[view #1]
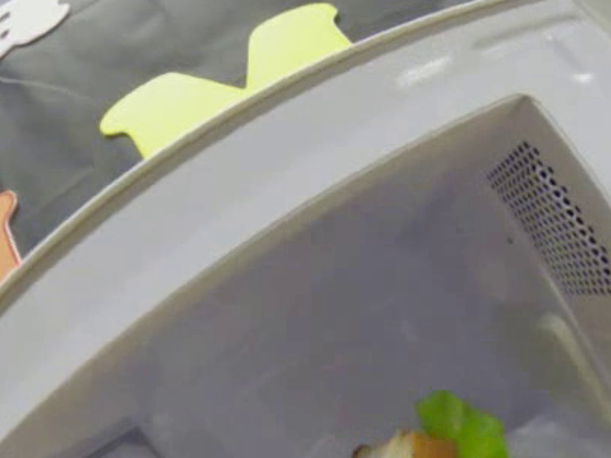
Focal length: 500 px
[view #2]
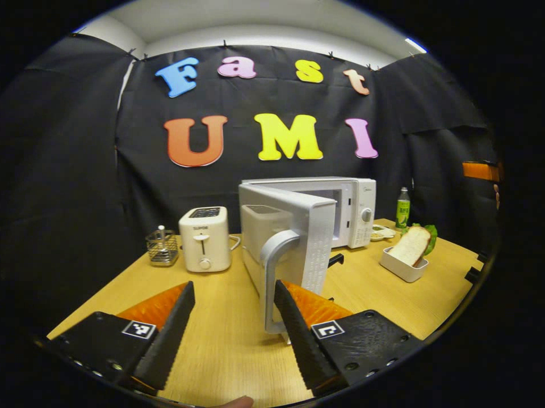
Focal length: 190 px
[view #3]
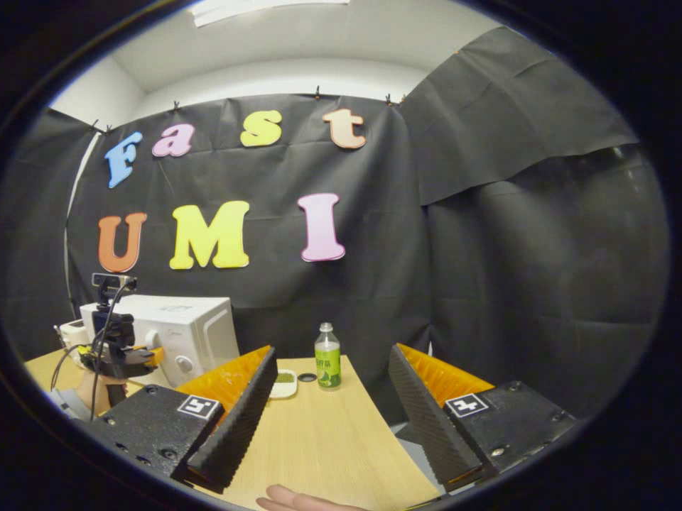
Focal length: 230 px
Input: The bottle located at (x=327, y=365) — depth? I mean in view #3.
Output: approximately 50.3 cm
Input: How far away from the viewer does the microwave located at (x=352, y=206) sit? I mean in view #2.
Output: approximately 51.3 cm
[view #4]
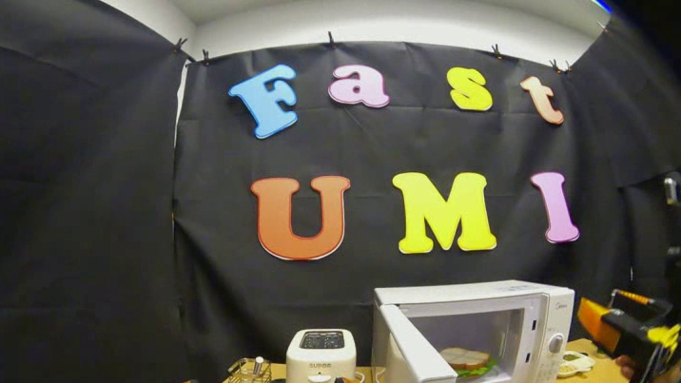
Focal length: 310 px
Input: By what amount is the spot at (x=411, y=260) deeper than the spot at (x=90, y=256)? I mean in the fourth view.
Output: approximately 36.5 cm
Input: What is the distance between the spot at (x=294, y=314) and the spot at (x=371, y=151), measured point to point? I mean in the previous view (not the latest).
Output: approximately 85.2 cm
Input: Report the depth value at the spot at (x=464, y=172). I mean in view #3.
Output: approximately 65.0 cm
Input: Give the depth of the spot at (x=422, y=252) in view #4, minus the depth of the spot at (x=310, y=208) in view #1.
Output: 79.6 cm
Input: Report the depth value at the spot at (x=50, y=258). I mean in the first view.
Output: approximately 10.7 cm
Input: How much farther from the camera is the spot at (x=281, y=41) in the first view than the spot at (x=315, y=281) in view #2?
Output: 46.5 cm
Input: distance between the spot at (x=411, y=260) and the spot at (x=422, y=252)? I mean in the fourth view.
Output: approximately 4.8 cm
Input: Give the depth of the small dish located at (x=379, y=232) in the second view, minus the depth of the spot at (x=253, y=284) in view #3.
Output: -16.0 cm
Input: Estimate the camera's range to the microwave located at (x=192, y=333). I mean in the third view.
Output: approximately 37.9 cm
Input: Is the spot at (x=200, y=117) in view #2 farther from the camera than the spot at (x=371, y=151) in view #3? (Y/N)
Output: N
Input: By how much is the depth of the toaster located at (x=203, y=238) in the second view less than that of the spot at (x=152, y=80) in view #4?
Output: 46.5 cm
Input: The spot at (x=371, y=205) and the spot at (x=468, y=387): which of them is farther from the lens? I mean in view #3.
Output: the spot at (x=371, y=205)
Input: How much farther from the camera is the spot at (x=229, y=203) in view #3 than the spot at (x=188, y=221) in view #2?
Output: 43.3 cm
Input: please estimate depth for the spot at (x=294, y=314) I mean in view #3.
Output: approximately 83.2 cm
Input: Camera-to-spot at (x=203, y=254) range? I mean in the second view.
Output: approximately 40.3 cm
